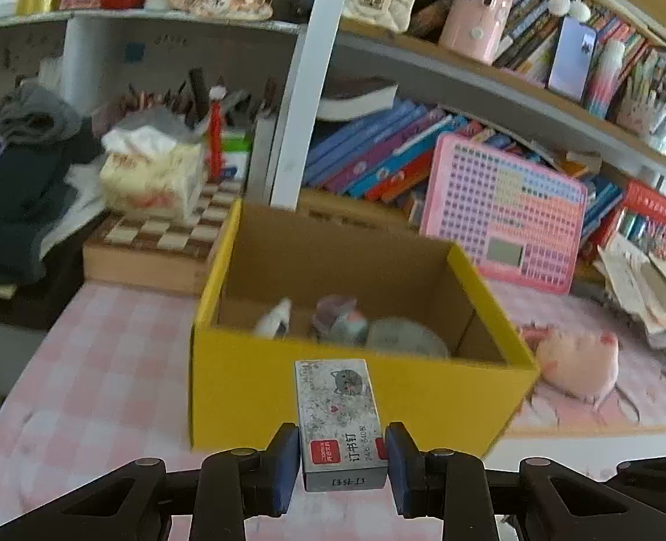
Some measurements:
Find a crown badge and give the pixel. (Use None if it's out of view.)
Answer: None
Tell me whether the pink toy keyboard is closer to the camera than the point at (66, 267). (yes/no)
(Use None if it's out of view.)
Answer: No
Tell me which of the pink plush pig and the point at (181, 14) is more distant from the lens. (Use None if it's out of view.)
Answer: point at (181, 14)
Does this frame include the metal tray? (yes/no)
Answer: No
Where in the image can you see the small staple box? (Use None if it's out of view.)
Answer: (338, 423)
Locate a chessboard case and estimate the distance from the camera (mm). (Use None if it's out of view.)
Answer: (158, 250), 446 mm
